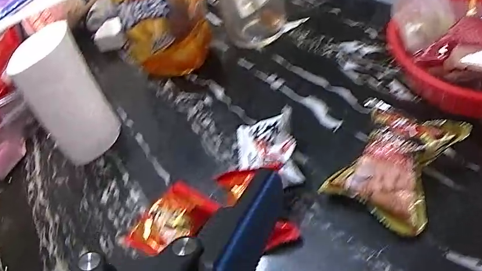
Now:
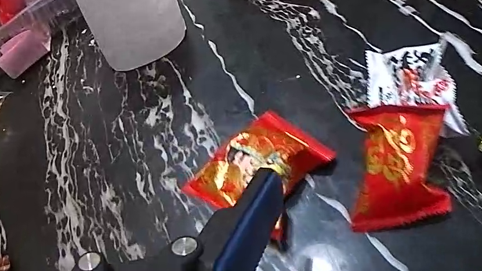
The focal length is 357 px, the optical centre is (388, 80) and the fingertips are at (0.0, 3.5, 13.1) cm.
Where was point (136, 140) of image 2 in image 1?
[96, 213]
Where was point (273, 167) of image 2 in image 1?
[176, 220]
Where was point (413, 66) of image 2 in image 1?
[262, 136]
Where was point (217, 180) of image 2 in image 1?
[144, 234]
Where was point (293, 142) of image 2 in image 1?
[190, 201]
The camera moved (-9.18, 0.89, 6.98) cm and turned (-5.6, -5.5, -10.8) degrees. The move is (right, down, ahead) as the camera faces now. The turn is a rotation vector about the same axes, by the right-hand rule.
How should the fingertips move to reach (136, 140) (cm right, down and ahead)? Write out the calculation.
Match in image 1: (96, 213)
Lens distortion: too large to triangulate
Depth: about 18.6 cm
Right of the camera: about -16.3 cm
Down from the camera: about 3.8 cm
Offset = (right, down, depth) - fingertips = (-16.3, 3.8, 18.6) - (0.0, 3.5, 13.1) = (-16.3, 0.3, 5.5) cm
Between the fingers? no
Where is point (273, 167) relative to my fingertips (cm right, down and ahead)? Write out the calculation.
Match in image 1: (176, 220)
Lens distortion: too large to triangulate
Depth: about 16.5 cm
Right of the camera: about -5.6 cm
Down from the camera: about 4.3 cm
Offset = (right, down, depth) - fingertips = (-5.6, 4.3, 16.5) - (0.0, 3.5, 13.1) = (-5.6, 0.8, 3.4) cm
Between the fingers? no
